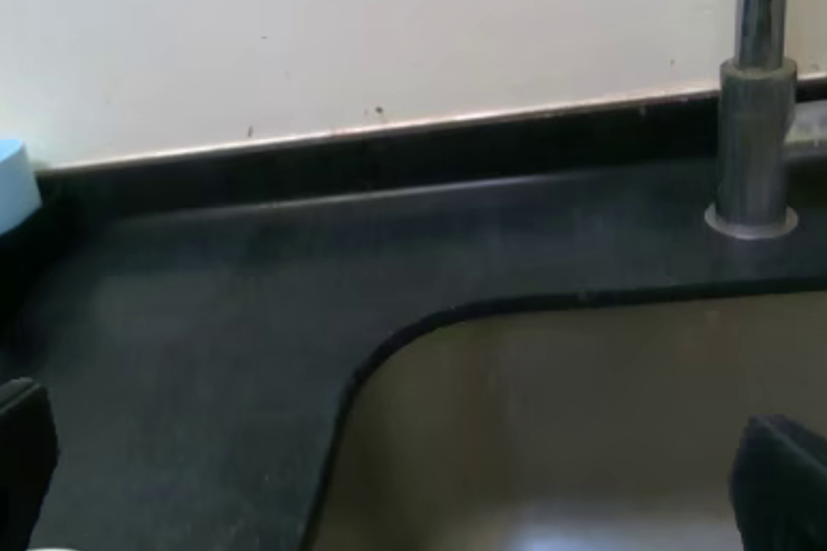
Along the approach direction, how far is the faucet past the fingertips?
About 10.7 inches
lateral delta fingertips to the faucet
Right 7.7 inches
